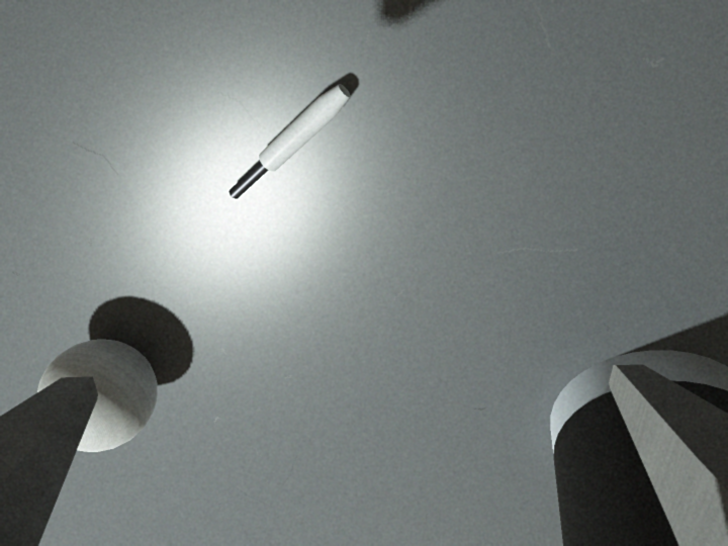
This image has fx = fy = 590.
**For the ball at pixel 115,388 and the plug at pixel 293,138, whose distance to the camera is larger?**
ball

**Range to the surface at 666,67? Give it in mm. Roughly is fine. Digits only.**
150

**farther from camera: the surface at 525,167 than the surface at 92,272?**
Nope.

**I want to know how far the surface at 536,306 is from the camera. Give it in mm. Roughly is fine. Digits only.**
196

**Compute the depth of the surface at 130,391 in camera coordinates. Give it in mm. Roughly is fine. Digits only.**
216

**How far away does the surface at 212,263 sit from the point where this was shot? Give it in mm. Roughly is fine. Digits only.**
211

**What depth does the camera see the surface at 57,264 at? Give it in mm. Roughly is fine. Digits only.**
224

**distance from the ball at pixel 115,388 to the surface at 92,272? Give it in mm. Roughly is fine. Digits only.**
46

